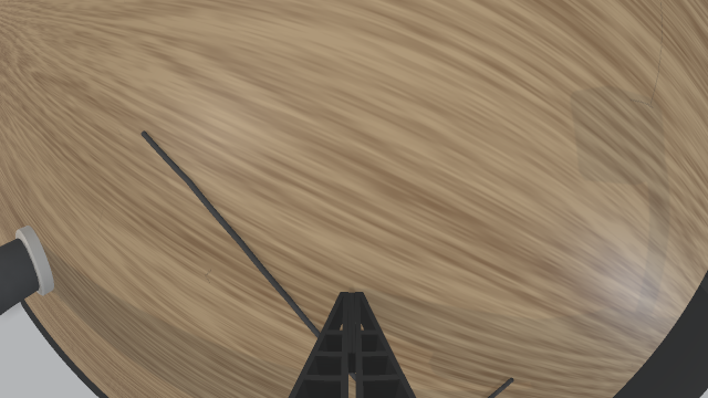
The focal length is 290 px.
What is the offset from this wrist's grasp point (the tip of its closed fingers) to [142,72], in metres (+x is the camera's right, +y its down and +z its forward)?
(-0.120, -0.123, -0.011)

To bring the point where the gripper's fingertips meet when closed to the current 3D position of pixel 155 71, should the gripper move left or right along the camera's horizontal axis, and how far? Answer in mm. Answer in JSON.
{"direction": "left", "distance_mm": 108}

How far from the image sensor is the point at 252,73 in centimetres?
11.7

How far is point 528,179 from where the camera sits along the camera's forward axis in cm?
11.0

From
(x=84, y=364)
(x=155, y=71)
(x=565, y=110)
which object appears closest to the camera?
(x=565, y=110)

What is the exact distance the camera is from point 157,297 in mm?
165

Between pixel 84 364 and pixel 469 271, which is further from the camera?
pixel 84 364

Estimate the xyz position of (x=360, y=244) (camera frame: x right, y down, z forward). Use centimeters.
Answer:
(0.3, 2.1, 13.0)

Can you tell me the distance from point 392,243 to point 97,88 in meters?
0.21

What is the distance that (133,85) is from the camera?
5.03 inches

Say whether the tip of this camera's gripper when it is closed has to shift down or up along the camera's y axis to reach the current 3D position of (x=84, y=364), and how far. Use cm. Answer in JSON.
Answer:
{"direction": "down", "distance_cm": 20.4}

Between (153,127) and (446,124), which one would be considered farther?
(153,127)

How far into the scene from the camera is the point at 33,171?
0.17 metres

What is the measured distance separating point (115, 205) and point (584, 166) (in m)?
0.27

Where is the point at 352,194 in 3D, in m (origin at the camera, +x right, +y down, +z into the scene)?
(-0.001, -0.002, 0.124)

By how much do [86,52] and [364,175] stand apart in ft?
0.72

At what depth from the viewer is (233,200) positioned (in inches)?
5.29

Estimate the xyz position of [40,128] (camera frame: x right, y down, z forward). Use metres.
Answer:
(-0.297, -0.067, 0.155)

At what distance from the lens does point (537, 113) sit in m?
0.10

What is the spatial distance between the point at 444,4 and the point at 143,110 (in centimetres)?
16.3

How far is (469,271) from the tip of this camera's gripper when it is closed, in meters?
0.06

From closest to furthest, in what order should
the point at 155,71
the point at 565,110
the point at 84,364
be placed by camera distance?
the point at 565,110, the point at 155,71, the point at 84,364

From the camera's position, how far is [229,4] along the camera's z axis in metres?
0.11

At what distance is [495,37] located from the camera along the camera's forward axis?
0.321ft

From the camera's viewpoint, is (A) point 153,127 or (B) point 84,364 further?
(B) point 84,364

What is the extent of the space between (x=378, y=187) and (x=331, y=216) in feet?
0.08

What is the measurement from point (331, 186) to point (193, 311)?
12.9cm
